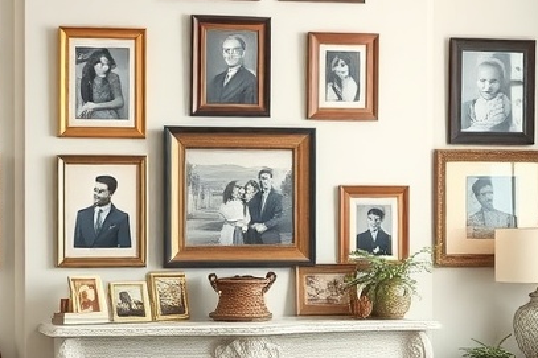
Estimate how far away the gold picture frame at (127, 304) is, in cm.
641.0
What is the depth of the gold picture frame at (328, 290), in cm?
665.6
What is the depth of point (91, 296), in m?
6.316
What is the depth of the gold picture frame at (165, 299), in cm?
646.5
